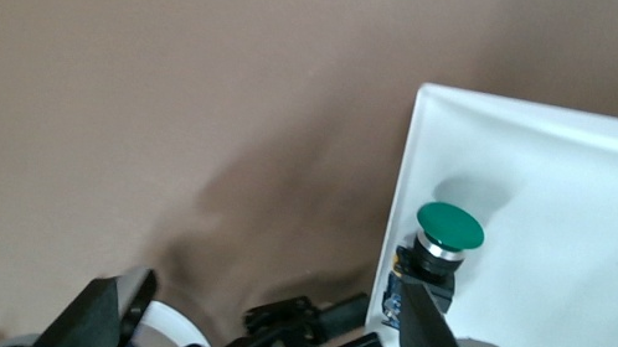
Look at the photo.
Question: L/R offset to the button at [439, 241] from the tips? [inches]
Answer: 3.6 to the right

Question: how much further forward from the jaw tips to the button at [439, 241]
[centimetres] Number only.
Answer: 9.4

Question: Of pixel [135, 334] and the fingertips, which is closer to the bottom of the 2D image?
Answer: pixel [135, 334]

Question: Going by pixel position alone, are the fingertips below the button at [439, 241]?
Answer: yes

